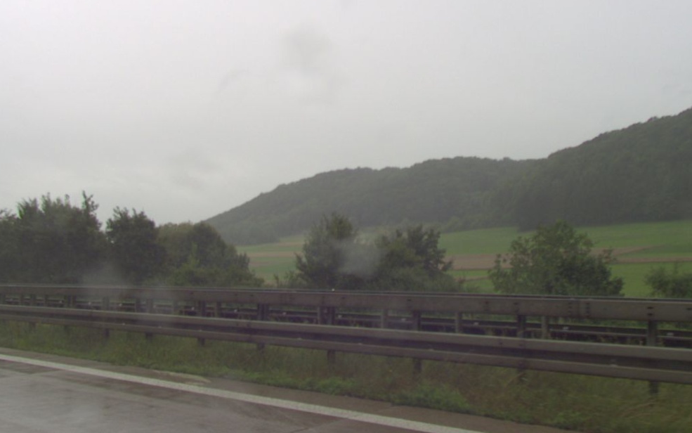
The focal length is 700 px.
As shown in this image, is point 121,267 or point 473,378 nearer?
point 473,378

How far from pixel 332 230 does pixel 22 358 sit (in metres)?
30.2

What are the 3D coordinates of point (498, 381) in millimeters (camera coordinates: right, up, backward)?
(1685, -1781, -7860)

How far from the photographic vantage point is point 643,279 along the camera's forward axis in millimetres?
30866

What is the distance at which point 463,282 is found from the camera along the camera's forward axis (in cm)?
3563

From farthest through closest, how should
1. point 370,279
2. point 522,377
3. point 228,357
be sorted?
point 370,279 → point 228,357 → point 522,377

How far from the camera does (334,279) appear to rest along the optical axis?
1568 inches

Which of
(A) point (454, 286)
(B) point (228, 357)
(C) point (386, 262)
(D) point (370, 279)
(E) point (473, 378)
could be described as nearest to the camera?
(E) point (473, 378)

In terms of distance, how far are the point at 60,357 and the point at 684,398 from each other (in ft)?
31.9

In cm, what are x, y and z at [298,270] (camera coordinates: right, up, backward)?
(-287, -315, -4153)

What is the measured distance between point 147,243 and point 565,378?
4788cm

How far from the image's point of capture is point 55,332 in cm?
1261

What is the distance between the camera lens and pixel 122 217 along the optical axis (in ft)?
175

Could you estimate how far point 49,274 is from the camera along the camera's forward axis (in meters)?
58.2

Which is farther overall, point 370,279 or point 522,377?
point 370,279

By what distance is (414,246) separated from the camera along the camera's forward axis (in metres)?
70.8

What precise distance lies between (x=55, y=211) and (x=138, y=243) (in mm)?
14330

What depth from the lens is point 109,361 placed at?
11.0 meters

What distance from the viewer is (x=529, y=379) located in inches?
287

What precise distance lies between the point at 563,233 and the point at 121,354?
5403cm

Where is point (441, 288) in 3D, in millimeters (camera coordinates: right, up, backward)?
(4865, -3618, -36340)

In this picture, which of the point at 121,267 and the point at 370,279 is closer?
the point at 370,279

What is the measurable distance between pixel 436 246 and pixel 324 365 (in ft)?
204
